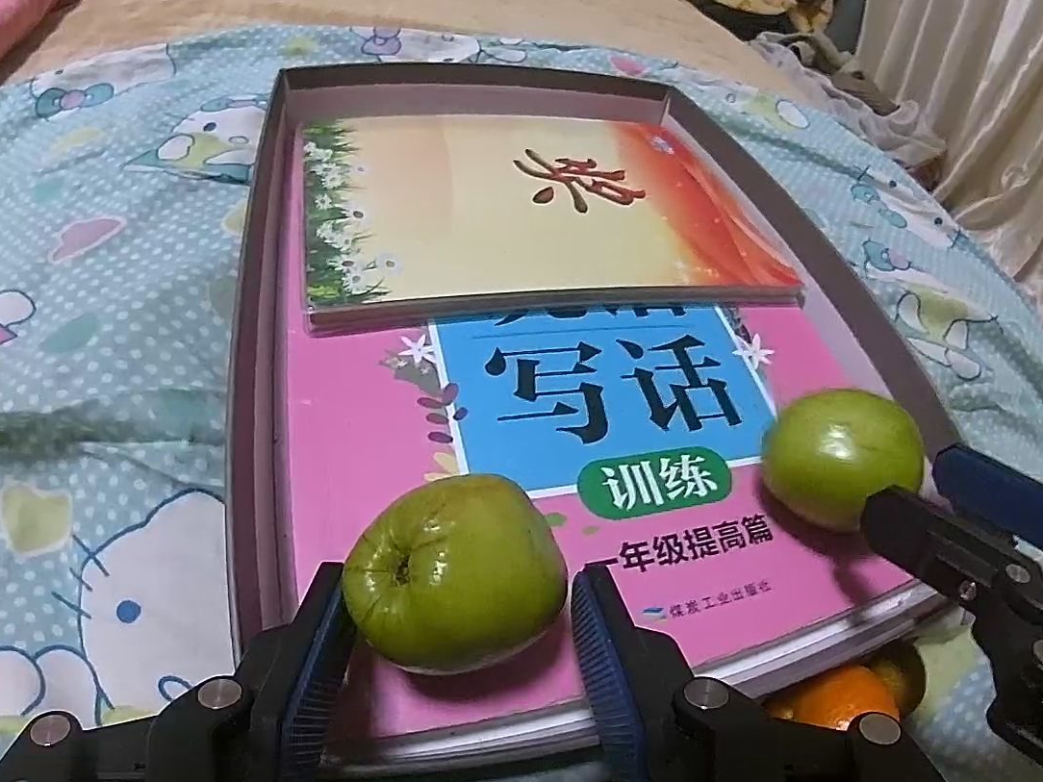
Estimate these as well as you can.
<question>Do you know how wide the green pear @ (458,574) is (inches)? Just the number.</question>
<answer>1.5</answer>
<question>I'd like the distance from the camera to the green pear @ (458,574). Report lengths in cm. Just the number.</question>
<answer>9.6</answer>
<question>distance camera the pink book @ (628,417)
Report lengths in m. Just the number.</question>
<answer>0.181</answer>
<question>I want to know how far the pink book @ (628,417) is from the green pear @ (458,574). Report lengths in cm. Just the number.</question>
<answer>10.3</answer>
